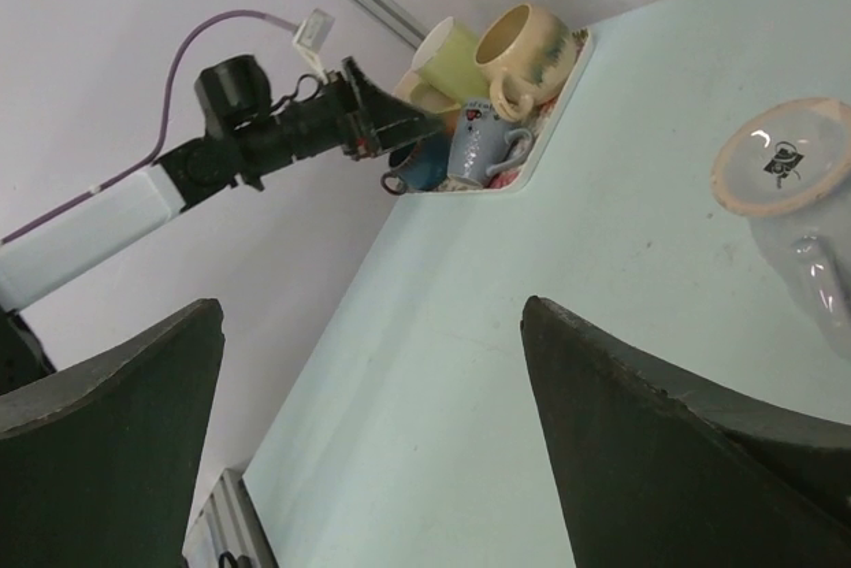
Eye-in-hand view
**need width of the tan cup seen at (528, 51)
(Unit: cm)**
I'd say 10.3 cm.

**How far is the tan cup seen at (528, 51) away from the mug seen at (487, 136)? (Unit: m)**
About 0.106 m apart.

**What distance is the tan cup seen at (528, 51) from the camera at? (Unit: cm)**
Maybe 60.5 cm.

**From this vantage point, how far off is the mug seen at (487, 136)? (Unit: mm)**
It's roughly 674 mm from the lens.

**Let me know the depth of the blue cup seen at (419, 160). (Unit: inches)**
30.0 in or so.

